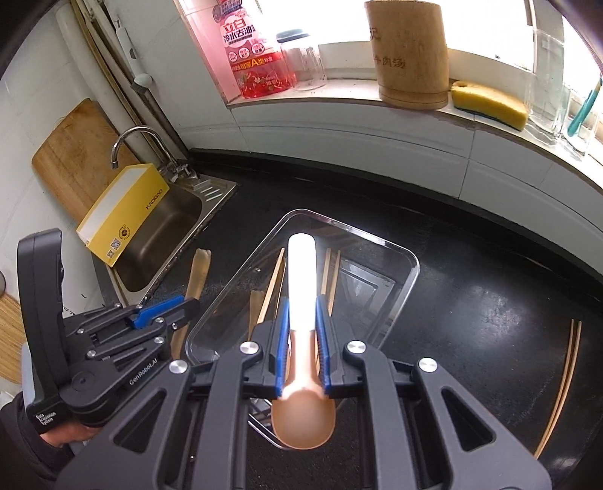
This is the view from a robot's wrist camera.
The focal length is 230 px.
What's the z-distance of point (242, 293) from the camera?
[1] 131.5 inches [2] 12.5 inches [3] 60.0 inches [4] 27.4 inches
[2]

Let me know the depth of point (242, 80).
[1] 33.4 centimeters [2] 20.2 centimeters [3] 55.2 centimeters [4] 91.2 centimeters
[1]

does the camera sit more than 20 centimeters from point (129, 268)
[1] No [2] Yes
[2]

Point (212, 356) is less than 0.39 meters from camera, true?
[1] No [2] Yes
[2]

